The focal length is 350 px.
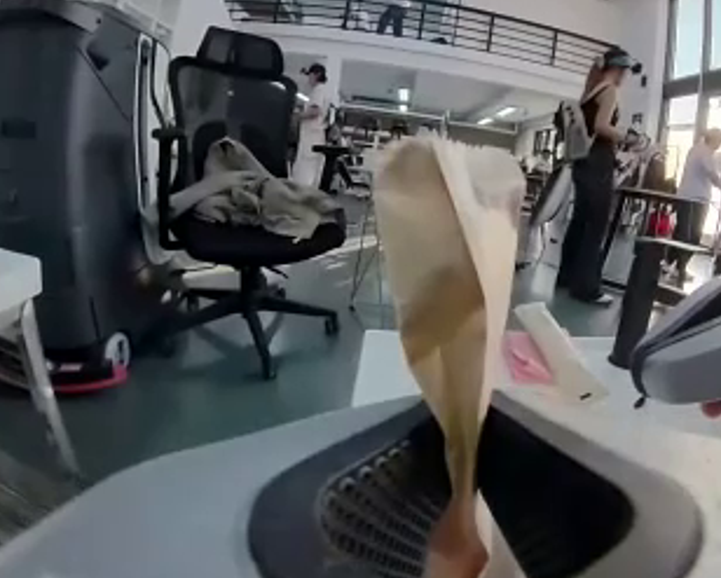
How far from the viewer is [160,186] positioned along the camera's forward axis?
1032 mm

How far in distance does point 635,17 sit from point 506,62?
2.725 metres

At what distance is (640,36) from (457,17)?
3381 millimetres

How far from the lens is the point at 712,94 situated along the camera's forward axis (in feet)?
9.119

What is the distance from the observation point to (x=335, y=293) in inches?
76.01

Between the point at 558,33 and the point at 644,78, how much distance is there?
179.7 cm

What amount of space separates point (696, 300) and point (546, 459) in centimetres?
13.7

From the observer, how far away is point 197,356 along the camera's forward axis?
1290 mm

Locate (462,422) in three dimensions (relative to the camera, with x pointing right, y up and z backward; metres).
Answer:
(0.028, -0.040, -0.099)

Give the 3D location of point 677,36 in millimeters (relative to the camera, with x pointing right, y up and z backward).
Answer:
(4904, 4052, -3206)

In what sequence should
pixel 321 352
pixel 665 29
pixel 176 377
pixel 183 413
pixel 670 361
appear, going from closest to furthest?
1. pixel 670 361
2. pixel 183 413
3. pixel 176 377
4. pixel 321 352
5. pixel 665 29

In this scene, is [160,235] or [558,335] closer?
[558,335]

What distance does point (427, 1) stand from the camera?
185.52 inches

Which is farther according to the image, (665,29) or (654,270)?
(665,29)

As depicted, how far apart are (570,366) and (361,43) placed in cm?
624.2

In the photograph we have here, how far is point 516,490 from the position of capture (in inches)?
3.54

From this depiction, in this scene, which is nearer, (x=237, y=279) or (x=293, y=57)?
(x=237, y=279)

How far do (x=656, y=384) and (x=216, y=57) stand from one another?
1593mm

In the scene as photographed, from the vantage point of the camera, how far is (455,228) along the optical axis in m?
0.088

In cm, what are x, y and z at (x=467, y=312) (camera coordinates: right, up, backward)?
(2.8, -0.7, -9.3)

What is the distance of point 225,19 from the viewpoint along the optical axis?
3503 mm

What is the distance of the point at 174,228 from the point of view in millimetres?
1142

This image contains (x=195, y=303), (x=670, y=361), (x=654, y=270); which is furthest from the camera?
(x=195, y=303)
